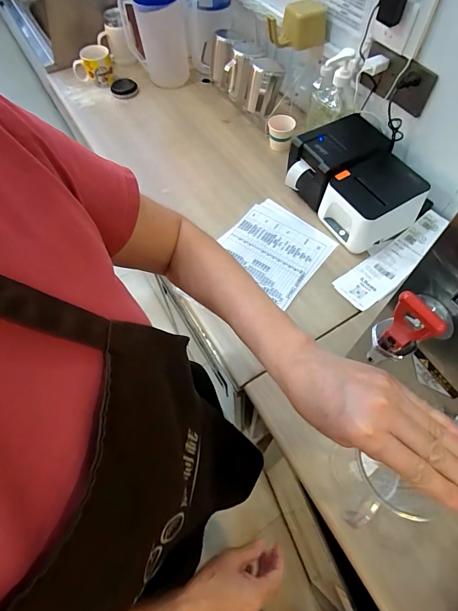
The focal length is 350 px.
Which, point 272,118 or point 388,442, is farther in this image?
point 272,118

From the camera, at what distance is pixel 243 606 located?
0.425 m

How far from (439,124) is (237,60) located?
1.758 ft

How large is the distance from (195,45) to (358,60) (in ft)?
1.924

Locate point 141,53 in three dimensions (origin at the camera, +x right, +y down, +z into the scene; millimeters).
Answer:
(-277, -804, 1066)

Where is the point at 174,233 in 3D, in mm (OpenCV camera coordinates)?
(-62, -83, 395)

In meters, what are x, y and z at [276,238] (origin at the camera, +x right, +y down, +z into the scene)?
(0.110, -0.157, 0.790)

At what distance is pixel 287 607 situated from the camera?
1.162 meters

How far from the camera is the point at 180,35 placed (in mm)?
1048

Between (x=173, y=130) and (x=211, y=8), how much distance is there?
1.178 ft

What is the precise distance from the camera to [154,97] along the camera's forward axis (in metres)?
1.074

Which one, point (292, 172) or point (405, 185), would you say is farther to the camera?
point (292, 172)

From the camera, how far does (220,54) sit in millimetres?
952

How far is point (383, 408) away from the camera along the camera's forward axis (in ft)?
0.834

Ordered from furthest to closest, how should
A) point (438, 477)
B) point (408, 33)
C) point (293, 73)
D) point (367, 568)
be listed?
point (293, 73) > point (408, 33) > point (367, 568) > point (438, 477)

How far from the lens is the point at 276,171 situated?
889 mm

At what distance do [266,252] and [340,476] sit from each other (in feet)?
1.465

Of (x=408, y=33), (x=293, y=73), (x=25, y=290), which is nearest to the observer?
(x=25, y=290)

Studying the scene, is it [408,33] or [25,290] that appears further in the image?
[408,33]

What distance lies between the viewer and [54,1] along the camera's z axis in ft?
3.295

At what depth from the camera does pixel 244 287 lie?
0.368m

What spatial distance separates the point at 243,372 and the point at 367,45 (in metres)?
0.732

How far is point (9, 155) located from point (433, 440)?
0.352 metres
